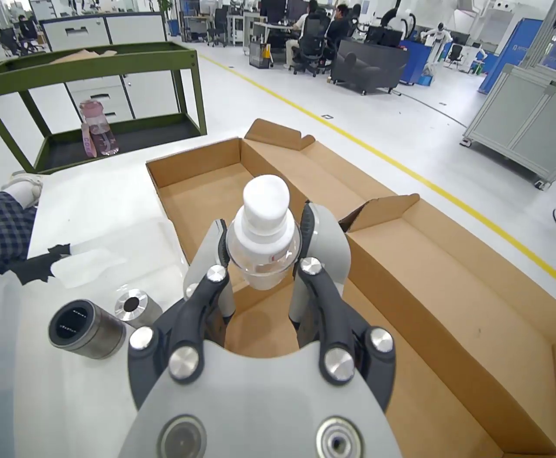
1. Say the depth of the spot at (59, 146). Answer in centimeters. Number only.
89.7
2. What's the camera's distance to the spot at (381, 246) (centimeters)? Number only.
30.1
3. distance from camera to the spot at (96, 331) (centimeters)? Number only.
21.5
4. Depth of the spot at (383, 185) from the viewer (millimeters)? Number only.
479
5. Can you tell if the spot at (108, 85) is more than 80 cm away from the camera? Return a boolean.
True
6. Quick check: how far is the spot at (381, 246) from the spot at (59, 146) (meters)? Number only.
1.319
